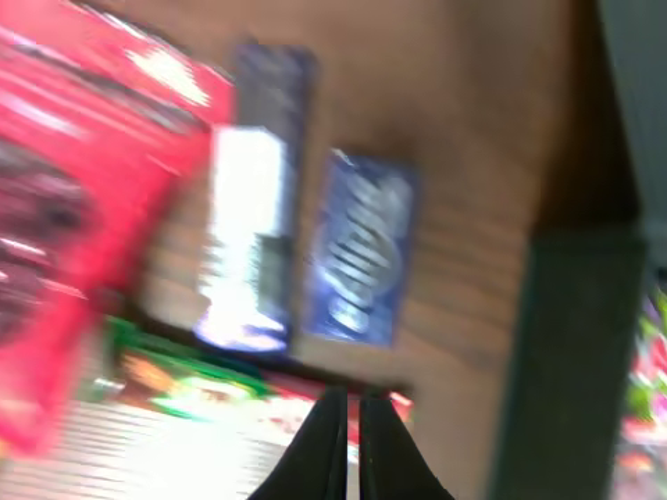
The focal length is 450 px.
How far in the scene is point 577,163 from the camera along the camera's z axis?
21.4 cm

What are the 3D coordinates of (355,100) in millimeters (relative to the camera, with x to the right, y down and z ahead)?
(10, -70, 211)

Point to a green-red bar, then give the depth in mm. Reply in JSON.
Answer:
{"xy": [181, 382], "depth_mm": 190}

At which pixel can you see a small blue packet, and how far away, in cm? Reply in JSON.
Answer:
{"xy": [361, 250], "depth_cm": 18.9}

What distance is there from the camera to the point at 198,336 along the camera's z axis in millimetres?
209

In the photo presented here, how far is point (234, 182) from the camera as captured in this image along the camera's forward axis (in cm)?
18.9

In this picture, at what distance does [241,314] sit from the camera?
0.192 m

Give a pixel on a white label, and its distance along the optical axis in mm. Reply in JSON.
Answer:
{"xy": [256, 209], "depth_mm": 189}

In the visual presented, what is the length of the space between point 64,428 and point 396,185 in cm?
18.6

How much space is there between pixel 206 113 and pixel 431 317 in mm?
140

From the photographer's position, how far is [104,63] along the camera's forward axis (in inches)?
7.84

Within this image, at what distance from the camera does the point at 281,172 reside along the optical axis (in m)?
0.188

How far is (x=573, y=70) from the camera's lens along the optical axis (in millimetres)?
213

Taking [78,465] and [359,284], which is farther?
[78,465]

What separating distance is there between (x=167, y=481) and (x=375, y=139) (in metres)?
0.186

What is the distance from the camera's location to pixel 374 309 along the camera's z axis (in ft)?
0.623

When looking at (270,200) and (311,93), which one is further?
(311,93)

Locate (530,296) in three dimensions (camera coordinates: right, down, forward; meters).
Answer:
(0.093, 0.022, 0.210)

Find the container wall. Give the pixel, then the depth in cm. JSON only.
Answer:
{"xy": [570, 363], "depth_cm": 16.4}

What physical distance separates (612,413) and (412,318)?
0.303ft

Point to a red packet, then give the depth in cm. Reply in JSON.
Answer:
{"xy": [28, 221], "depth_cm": 16.5}

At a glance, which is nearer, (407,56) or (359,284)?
(359,284)
